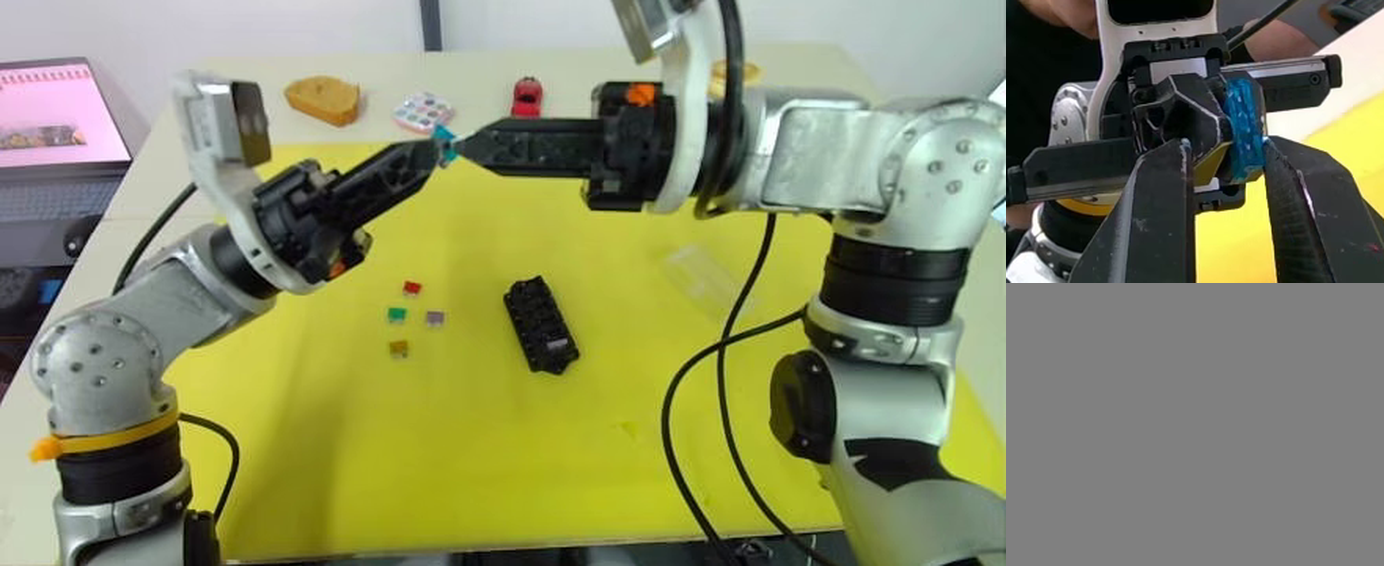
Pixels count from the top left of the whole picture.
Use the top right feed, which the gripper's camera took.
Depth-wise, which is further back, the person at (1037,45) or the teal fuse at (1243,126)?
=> the person
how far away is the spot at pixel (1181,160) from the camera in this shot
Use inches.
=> 3.3 inches
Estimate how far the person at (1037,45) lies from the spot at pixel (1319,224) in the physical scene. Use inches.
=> 33.5 inches
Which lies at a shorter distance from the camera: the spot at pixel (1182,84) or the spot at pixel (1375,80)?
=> the spot at pixel (1182,84)
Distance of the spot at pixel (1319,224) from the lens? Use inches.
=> 2.7 inches
